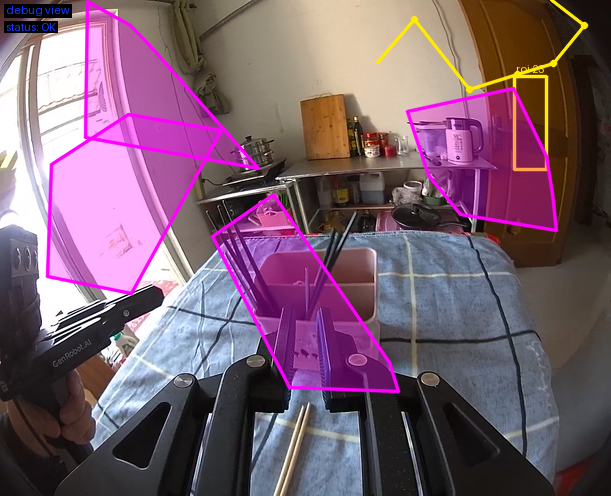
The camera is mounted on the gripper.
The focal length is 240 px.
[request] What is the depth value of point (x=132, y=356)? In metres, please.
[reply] Approximately 0.379 m.
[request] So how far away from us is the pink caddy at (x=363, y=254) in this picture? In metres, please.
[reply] Approximately 0.293 m.
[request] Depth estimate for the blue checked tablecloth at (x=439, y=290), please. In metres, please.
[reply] Approximately 0.367 m.
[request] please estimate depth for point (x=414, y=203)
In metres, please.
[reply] Approximately 1.343 m.
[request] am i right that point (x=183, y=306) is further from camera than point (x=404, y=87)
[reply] No.
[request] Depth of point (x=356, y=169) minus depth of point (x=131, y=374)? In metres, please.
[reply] Approximately 0.780 m.
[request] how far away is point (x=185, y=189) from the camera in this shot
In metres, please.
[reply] Approximately 1.410 m.
